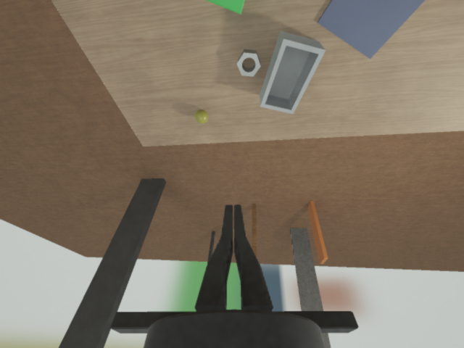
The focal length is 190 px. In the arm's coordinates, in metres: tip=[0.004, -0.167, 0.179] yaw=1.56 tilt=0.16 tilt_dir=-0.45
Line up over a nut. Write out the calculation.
Nut: pixel (252, 69)
Spot straight below the gripper: (243, 64)
Offset right in the image ≈ 0.014 m
Offset up in the image ≈ -0.003 m
Image right, in the arm's axes = (cos(yaw), sin(yaw)) = (cos(1.56), sin(1.56)) = (0.011, 1.000)
Image up, in the arm's axes = (-sin(yaw), cos(yaw)) = (-1.000, 0.011)
Move = offset right * image right + offset up * image up = 0.014 * (0.011, 1.000) + (-0.003) * (-1.000, 0.011) = (0.003, 0.014) m
Goal = tip + move = (0.004, -0.167) + (0.003, 0.014) = (0.007, -0.153) m
Length of the move = sqrt(0.003^2 + 0.014^2) = 0.014 m
Lined up before the move (within 0.02 m)? 0.014 < 0.02, so yes
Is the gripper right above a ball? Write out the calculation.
Ball: pixel (201, 116)
Spot straight below the gripper: (243, 64)
Offset right in the image ≈ -0.076 m
Offset up in the image ≈ -0.082 m
Image right, in the arm's axes = (cos(yaw), sin(yaw)) = (cos(1.56), sin(1.56)) = (0.011, 1.000)
Image up, in the arm's axes = (-sin(yaw), cos(yaw)) = (-1.000, 0.011)
Move = offset right * image right + offset up * image up = -0.076 * (0.011, 1.000) + (-0.082) * (-1.000, 0.011) = (0.081, -0.077) m
Goal = tip + move = (0.004, -0.167) + (0.081, -0.077) = (0.085, -0.244) m
Length of the move = sqrt(0.081^2 + (-0.077)^2) = 0.112 m
Lined up (within 0.02 m)? 0.112 >= 0.02, so no
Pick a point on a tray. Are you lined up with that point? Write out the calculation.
Tray: pixel (290, 72)
Spot straight below the gripper: (243, 64)
Offset right in the image ≈ 0.076 m
Offset up in the image ≈ -0.008 m
Image right, in the arm's axes = (cos(yaw), sin(yaw)) = (cos(1.56), sin(1.56)) = (0.011, 1.000)
Image up, in the arm's axes = (-sin(yaw), cos(yaw)) = (-1.000, 0.011)
Move = offset right * image right + offset up * image up = 0.076 * (0.011, 1.000) + (-0.008) * (-1.000, 0.011) = (0.009, 0.076) m
Goal = tip + move = (0.004, -0.167) + (0.009, 0.076) = (0.013, -0.091) m
Length of the move = sqrt(0.009^2 + 0.076^2) = 0.077 m
Lined up (within 0.02 m)? 0.077 >= 0.02, so no
